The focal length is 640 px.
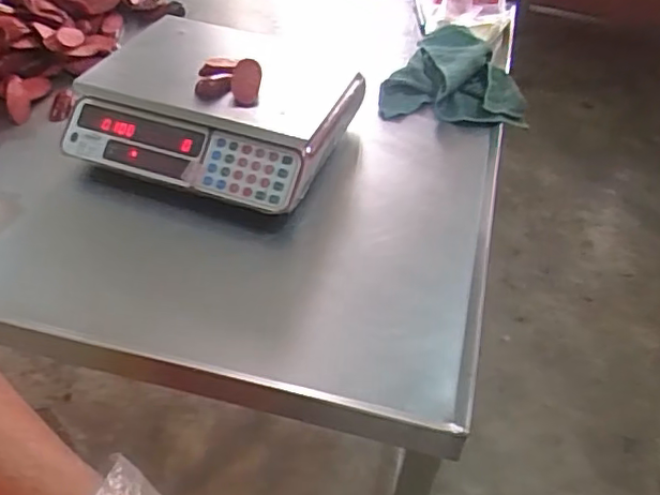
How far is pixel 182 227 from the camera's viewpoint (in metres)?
0.874

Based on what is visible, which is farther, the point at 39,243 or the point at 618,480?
the point at 618,480

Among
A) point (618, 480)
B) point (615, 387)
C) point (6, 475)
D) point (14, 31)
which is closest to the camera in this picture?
point (6, 475)

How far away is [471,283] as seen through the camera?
0.786 metres

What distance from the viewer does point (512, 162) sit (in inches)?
86.05

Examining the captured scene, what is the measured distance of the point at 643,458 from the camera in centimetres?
149.7

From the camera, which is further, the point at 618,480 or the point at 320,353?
the point at 618,480

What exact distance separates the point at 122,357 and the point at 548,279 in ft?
4.896

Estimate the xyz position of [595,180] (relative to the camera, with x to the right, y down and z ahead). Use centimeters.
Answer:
(88.8, -22.4, 214.9)

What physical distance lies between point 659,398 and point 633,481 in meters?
0.241

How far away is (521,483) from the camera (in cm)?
145.0

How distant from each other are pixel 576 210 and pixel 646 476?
89.9cm

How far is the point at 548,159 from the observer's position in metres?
2.213

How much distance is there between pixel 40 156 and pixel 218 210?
0.261 metres

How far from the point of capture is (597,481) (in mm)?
1466

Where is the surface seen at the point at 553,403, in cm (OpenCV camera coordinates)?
(56.1, 39.2, 161.3)

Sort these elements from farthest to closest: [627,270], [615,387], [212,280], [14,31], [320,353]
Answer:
[627,270]
[615,387]
[14,31]
[212,280]
[320,353]

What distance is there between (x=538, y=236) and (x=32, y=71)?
4.972ft

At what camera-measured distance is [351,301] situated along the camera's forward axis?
78.2 centimetres

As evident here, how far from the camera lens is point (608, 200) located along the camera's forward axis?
2.103 m

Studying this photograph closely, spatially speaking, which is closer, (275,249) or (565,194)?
(275,249)

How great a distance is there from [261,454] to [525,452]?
0.612 m

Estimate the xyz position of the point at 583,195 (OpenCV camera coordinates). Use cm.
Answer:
(83.8, -17.2, 212.4)
